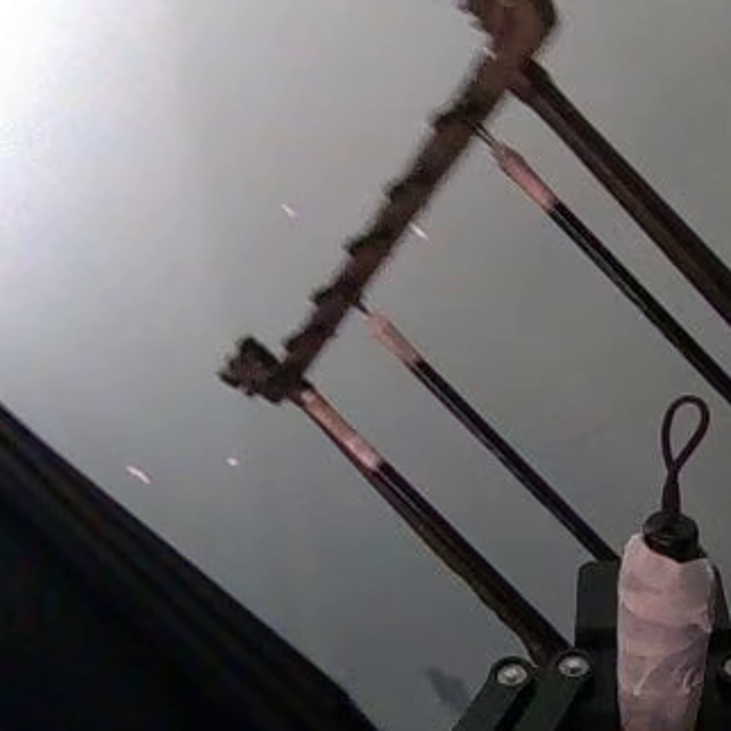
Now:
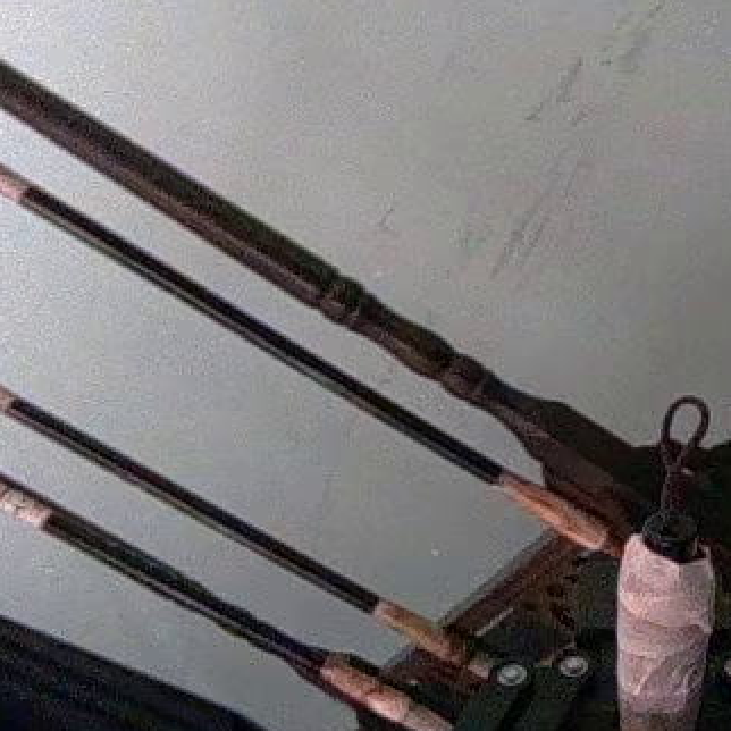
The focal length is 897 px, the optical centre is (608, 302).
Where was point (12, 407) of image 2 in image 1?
[416, 365]
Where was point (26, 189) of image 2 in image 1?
[556, 204]
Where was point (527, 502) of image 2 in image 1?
out of view
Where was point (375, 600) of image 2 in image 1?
hidden
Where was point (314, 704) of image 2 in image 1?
[423, 699]
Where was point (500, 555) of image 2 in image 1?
hidden
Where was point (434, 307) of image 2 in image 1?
hidden
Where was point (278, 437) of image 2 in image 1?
hidden
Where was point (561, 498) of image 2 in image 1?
out of view
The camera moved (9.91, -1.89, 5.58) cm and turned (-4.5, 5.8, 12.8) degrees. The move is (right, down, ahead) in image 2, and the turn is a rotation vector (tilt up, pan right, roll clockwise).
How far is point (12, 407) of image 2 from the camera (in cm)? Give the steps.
Same point in image 1: (416, 365)
Lens distortion: too large to triangulate
Depth ≈ 32.0 cm
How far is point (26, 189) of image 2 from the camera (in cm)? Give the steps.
Same point in image 1: (556, 204)
Lens distortion: too large to triangulate
Depth ≈ 24.0 cm
